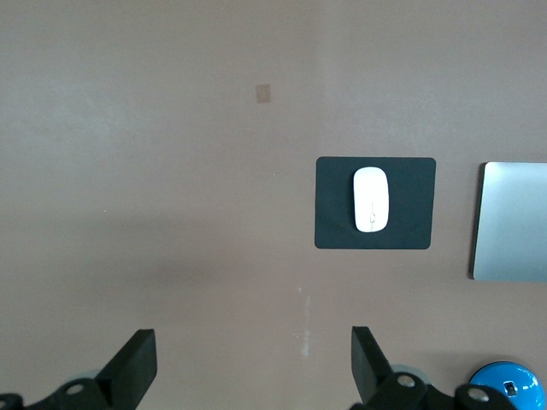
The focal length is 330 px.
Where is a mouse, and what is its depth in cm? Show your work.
Pixel: (371, 191)
Endpoints: (370, 166), (370, 231)
Size in the image = 231 - 166 = 65 px
Actual size ≈ 11.3 cm
Distance = focal length · actual size / size in the image = 330 · 11.3 / 65 = 57.4 cm
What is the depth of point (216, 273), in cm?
60.3
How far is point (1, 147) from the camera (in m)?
0.572
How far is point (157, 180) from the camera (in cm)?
57.8
